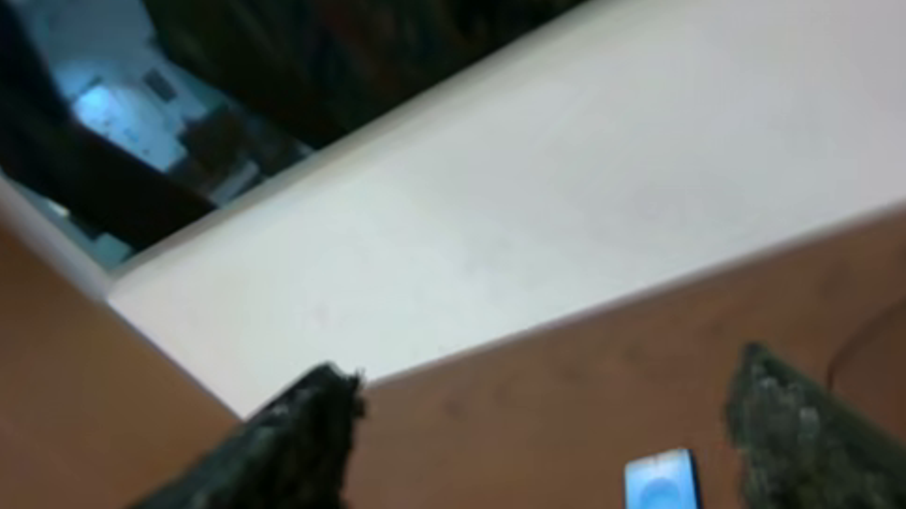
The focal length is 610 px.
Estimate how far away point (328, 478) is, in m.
0.08
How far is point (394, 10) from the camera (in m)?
0.75
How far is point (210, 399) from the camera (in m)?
1.11
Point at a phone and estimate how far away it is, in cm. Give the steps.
Position in the image: (659, 476)
Edge pixels: (626, 486), (695, 486)
Span in the image = 695 - 626 = 69 px
Real span ~ 7.1 cm
Distance = focal length * real span / span in the image = 610 * 7.1 / 69 = 62.8 cm
